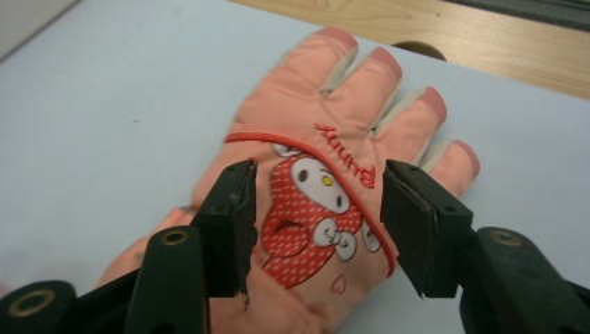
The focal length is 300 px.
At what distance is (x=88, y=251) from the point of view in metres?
0.152

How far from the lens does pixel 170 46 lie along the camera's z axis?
0.715ft

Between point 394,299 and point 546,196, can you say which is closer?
point 394,299

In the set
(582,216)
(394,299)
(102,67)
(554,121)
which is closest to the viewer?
(394,299)

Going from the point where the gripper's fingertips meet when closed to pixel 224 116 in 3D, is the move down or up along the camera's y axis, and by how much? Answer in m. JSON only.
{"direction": "up", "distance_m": 0.038}

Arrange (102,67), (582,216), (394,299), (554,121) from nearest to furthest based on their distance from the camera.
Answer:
(394,299), (582,216), (554,121), (102,67)

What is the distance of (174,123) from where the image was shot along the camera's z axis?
0.612 ft

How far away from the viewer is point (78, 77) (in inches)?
8.17

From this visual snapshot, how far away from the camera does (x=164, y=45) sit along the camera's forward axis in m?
0.219

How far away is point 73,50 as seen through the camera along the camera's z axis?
0.220 metres

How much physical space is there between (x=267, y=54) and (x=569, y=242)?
203mm

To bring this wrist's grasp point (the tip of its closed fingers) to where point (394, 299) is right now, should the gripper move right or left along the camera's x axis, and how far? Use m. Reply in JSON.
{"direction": "right", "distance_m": 0.035}

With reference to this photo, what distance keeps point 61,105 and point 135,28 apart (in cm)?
7.9

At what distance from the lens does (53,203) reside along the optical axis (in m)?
0.165

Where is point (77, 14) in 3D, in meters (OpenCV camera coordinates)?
(-0.172, -0.121, 0.238)

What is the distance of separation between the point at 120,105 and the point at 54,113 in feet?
0.138

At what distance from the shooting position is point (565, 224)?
15.3 cm

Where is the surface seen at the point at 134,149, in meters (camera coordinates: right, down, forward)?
(-0.095, -0.010, 0.179)

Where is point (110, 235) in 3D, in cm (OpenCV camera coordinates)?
(-9.5, 3.6, 15.5)

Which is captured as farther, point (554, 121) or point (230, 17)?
point (230, 17)

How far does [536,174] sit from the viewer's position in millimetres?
168

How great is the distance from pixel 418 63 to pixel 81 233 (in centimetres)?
23.0

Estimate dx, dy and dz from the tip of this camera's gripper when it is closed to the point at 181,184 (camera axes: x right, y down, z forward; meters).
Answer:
(-0.071, 0.003, 0.055)

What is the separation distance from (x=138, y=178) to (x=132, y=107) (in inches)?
2.08

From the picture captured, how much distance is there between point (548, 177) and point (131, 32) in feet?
0.956

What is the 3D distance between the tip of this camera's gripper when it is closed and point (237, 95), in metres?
0.108

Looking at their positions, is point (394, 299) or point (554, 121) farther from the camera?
point (554, 121)
